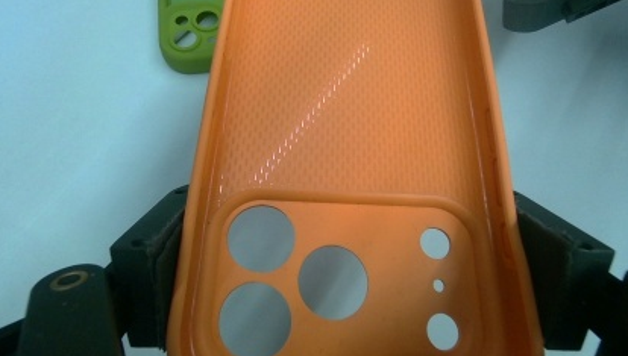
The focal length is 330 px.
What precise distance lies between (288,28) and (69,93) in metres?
0.158

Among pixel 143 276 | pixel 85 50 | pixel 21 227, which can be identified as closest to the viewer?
pixel 143 276

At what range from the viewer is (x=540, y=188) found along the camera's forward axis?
18.8 centimetres

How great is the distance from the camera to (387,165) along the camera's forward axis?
80 mm

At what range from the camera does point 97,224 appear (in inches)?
6.38

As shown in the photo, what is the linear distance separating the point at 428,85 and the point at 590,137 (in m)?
0.180

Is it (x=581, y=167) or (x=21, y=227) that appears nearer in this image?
(x=21, y=227)

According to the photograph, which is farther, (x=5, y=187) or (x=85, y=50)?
(x=85, y=50)

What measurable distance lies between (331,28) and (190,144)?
0.114 meters

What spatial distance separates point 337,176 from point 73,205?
154 mm

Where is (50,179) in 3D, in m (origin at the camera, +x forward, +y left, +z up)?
(0.167, 0.136, -0.001)

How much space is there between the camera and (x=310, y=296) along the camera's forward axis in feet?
0.526

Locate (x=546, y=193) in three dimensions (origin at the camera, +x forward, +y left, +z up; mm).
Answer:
(188, -133, -9)

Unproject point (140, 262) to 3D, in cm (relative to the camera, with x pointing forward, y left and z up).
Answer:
(6.1, 3.3, -1.6)

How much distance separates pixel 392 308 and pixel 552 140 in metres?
0.188

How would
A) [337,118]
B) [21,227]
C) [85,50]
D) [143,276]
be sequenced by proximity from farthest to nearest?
[85,50]
[21,227]
[337,118]
[143,276]

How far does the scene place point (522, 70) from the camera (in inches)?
8.34

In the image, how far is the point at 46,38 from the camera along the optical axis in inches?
7.54

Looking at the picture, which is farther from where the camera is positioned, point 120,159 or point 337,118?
point 120,159

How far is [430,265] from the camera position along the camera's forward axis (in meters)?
0.073

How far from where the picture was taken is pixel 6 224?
15.9 centimetres

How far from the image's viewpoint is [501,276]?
0.232 ft

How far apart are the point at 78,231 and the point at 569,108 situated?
0.289 meters
